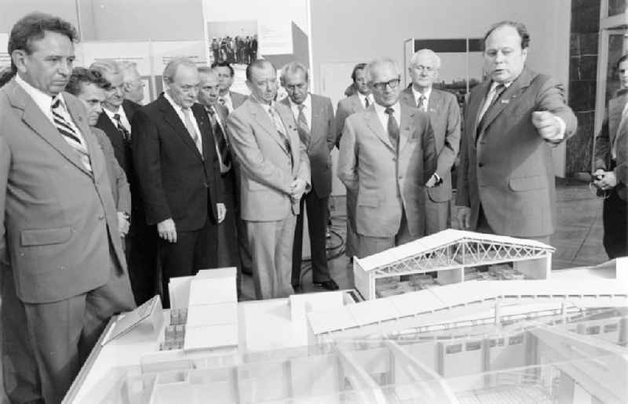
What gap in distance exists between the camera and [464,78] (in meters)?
8.12

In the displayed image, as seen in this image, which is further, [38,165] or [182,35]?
[182,35]

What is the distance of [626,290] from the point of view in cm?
162

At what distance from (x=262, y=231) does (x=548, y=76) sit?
1767 mm

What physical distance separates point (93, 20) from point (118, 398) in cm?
735

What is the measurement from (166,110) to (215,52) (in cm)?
183

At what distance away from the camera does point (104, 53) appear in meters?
5.00

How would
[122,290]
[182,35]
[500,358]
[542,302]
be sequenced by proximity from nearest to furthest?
[500,358], [542,302], [122,290], [182,35]

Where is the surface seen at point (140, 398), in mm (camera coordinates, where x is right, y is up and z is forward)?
(-374, -426, 1083)

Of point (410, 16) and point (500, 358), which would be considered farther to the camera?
point (410, 16)

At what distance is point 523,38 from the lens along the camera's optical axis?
2352 millimetres

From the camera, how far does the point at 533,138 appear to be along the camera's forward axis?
7.64 feet

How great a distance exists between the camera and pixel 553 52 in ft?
26.2

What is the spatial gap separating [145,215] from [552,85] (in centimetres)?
226

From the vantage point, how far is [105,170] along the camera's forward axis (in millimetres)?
2084

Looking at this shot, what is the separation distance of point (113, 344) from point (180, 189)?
129 centimetres

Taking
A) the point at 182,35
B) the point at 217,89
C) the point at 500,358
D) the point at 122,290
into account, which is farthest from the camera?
the point at 182,35

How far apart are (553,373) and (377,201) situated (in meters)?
1.75

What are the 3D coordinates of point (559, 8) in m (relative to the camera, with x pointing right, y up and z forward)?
(3.83, 3.02, 7.81)

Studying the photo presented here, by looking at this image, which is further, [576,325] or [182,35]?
[182,35]

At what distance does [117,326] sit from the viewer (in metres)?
1.80

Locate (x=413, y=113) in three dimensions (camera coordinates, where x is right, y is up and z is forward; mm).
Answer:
(561, 501, 2832)

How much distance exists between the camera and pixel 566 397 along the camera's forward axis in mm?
1034
